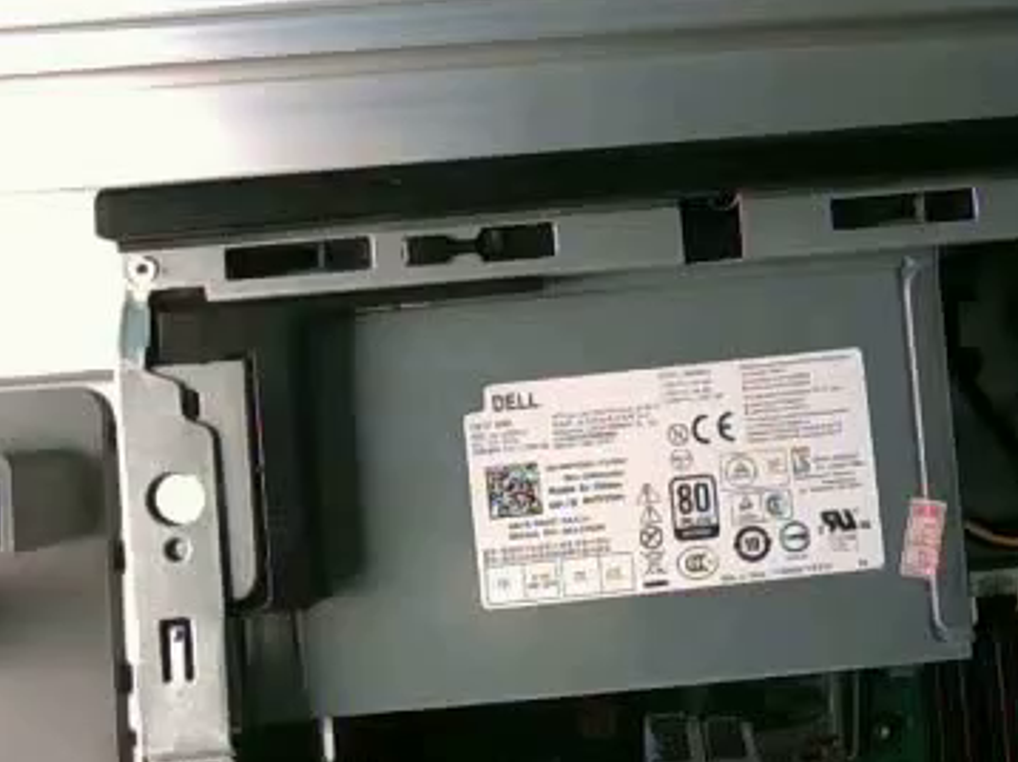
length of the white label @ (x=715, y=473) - 7.7 cm
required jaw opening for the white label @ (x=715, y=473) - 4.2 cm
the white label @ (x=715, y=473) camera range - 21.6 cm
